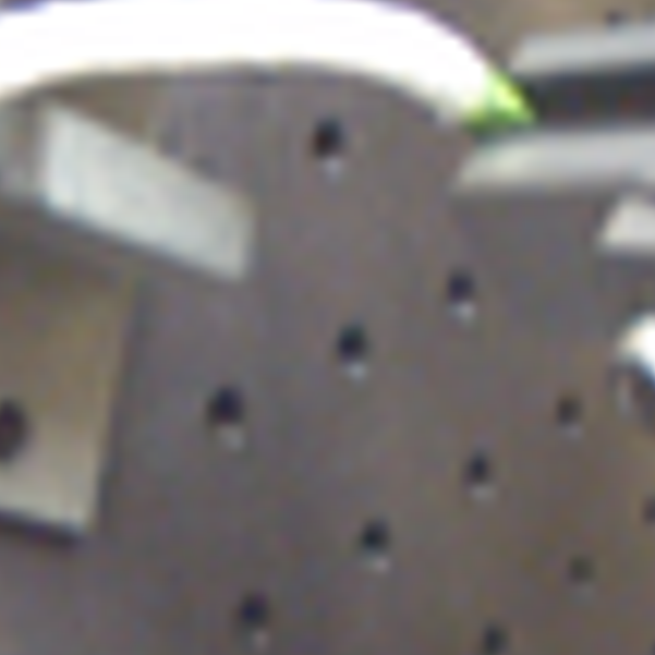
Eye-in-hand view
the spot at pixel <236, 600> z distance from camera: 18.8 cm
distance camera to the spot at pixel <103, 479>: 17.2 cm
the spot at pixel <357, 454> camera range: 20.1 cm
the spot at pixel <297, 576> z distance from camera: 19.5 cm
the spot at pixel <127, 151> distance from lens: 13.7 cm
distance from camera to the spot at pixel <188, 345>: 17.9 cm
